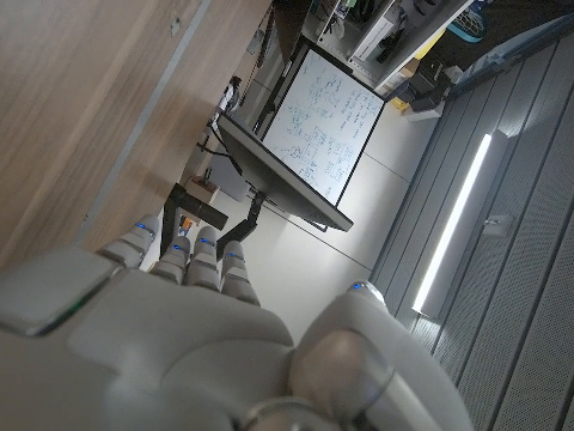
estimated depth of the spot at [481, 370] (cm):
143
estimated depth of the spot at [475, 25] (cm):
197
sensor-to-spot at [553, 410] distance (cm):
117
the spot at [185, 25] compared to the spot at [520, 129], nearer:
spot at [185, 25]
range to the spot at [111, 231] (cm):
31
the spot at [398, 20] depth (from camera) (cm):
205
